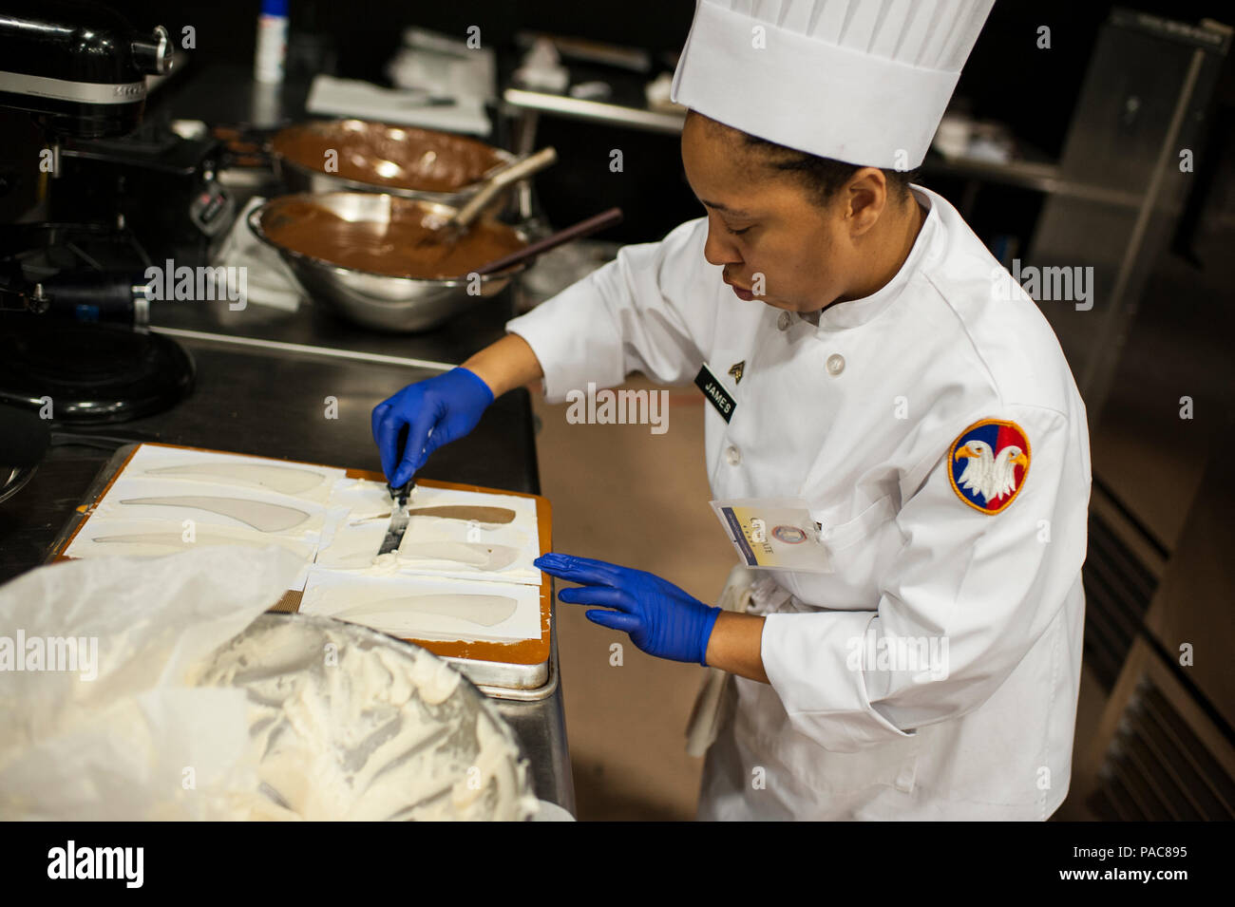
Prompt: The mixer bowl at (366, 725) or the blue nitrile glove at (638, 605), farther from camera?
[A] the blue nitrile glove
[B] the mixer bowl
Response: A

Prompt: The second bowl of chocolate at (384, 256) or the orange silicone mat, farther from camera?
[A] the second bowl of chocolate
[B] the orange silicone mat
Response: A

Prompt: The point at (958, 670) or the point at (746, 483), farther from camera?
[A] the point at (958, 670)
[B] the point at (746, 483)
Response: B

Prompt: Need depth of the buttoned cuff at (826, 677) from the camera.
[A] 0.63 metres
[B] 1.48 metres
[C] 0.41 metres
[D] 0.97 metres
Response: B

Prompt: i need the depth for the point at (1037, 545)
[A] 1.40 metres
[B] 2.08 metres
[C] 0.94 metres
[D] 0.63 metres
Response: A

